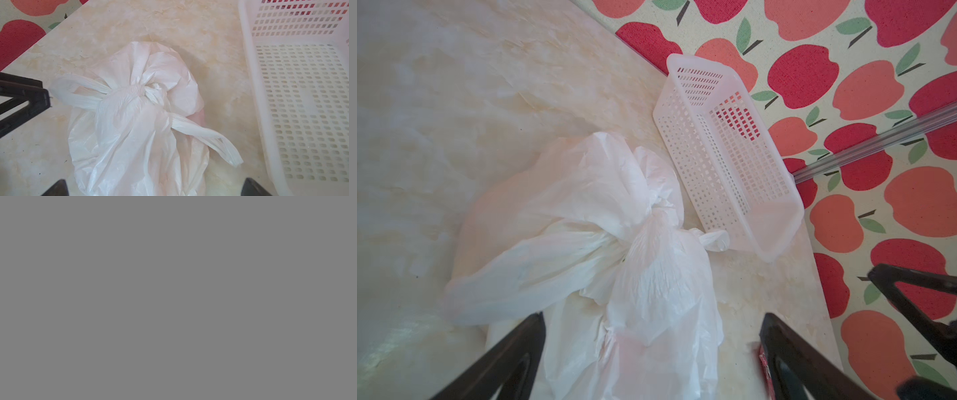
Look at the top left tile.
The forward offset of the white perforated basket at (322,100) from the gripper's fingertips along the approach axis is 22.2 centimetres.
Relative to the end effector, the white perforated basket at (322,100) falls on the right.
